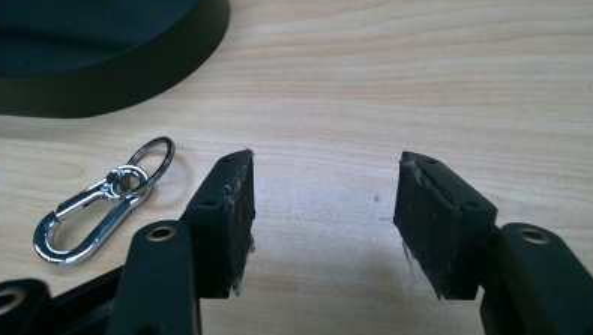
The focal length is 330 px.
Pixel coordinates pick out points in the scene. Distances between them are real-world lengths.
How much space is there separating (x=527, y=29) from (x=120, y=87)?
8.66 inches

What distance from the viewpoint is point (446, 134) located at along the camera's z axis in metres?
0.146

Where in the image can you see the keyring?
(102,203)

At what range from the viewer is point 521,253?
6.1 cm

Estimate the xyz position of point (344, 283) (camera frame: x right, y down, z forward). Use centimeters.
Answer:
(1.7, 4.1, 11.6)

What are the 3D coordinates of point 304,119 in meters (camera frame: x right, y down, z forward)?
(0.004, -0.023, 0.158)

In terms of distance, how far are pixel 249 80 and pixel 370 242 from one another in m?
0.106

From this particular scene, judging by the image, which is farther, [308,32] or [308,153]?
[308,32]

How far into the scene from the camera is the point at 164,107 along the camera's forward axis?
17.0cm

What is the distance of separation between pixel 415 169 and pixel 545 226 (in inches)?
2.84

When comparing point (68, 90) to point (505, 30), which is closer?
point (68, 90)

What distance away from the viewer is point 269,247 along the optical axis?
0.413 ft

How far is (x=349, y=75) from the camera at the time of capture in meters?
0.171

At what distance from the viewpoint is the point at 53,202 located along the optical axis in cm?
14.5

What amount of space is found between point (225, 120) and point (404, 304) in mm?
112

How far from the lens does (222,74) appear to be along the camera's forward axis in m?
0.180

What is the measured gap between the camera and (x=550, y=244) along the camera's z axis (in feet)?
0.207

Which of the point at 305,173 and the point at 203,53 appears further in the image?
the point at 203,53
